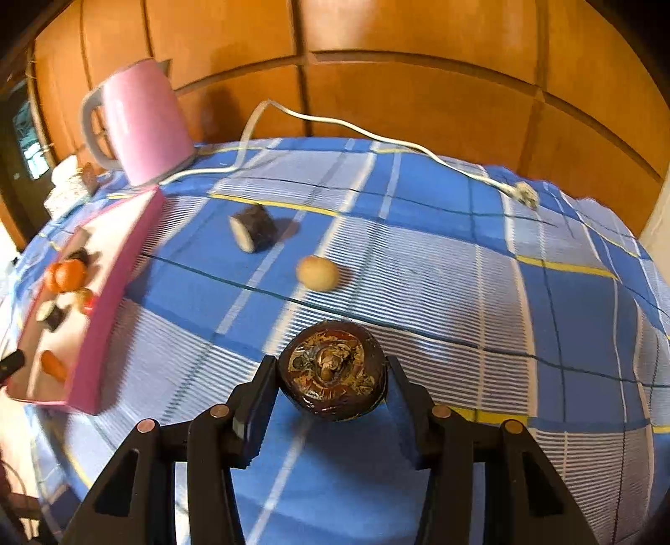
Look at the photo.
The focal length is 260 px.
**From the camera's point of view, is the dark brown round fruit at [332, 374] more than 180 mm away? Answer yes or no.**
No.

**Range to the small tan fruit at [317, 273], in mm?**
About 168 mm.

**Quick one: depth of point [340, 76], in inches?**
About 11.9 in.

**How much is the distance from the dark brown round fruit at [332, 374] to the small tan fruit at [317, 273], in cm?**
About 8.6 cm.

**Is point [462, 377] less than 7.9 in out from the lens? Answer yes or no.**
Yes.

